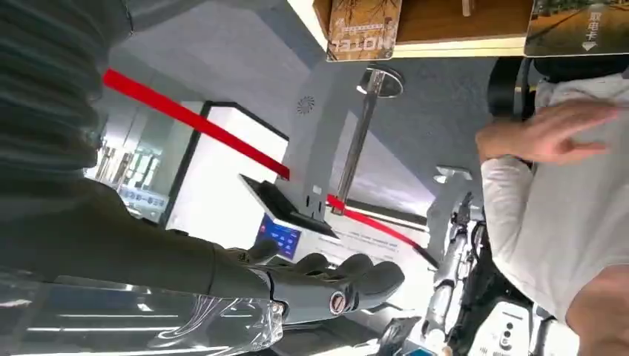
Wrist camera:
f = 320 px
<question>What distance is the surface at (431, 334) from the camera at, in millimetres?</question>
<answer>1660 millimetres</answer>
